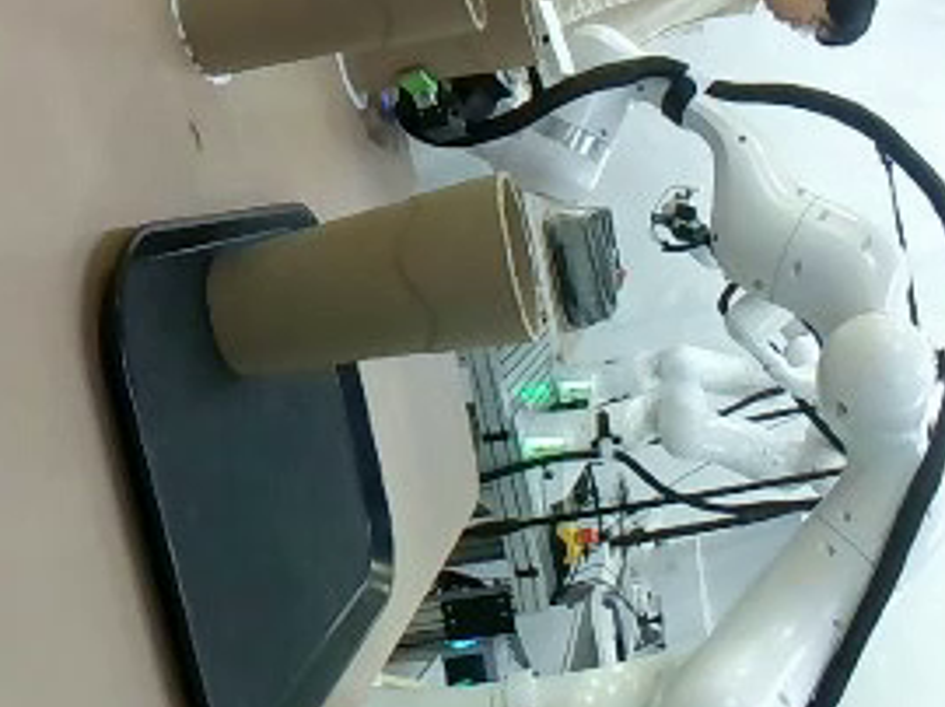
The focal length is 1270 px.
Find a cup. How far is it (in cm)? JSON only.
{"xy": [439, 271], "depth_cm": 59.1}
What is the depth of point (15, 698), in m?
0.41
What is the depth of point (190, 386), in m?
0.60
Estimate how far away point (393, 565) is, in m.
0.85
